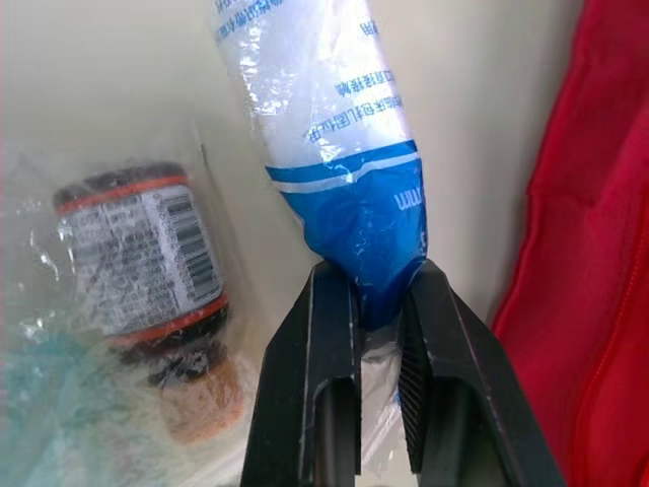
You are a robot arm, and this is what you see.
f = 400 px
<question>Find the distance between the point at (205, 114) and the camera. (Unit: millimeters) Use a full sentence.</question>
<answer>The point at (205, 114) has a depth from the camera of 91 mm.</answer>
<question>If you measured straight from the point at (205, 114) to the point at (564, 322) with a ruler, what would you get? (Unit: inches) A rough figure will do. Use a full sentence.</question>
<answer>In the real scene, the point at (205, 114) and the point at (564, 322) are separated by 4 in, point to point.</answer>
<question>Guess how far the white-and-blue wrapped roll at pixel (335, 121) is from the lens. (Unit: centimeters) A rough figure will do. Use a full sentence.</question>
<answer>The white-and-blue wrapped roll at pixel (335, 121) sits 7 cm from the camera.</answer>
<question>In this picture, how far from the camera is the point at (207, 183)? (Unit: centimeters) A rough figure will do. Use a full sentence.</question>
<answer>From where the picture was taken, the point at (207, 183) is about 9 cm away.</answer>
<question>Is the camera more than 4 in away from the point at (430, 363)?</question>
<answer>nope</answer>
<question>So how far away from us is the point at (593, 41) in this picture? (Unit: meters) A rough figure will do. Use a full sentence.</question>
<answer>The z-distance from the camera to the point at (593, 41) is 0.10 m.</answer>
